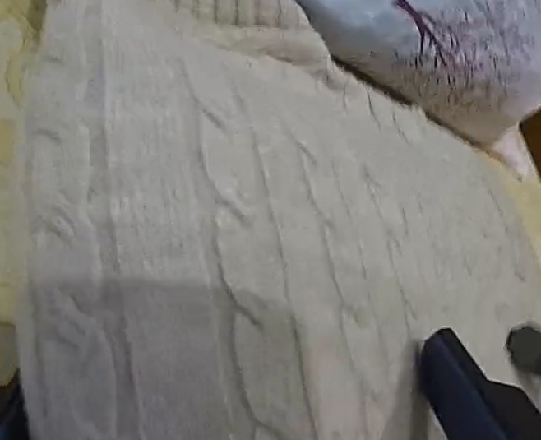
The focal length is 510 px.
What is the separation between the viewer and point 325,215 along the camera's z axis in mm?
119

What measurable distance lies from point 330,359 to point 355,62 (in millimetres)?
182

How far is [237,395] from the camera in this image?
8.2cm

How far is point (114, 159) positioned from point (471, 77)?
0.772ft

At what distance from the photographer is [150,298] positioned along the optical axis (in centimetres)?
8.0

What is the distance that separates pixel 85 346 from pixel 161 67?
0.06 meters

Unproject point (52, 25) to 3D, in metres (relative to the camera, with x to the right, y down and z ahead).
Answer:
(-0.045, -0.041, 0.093)

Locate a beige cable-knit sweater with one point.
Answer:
(237, 263)

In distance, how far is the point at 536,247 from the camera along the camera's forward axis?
42.2cm

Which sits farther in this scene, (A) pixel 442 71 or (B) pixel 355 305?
(A) pixel 442 71

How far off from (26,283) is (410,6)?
0.643 feet

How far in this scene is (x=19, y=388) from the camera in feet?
0.28

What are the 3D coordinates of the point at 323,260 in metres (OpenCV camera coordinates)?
(0.012, 0.009, 0.110)

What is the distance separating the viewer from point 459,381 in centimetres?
10.0

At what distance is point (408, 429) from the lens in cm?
10.7

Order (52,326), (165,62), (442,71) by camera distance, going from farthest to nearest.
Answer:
(442,71) → (165,62) → (52,326)

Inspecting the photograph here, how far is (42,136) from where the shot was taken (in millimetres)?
84

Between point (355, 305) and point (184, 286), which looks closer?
point (184, 286)
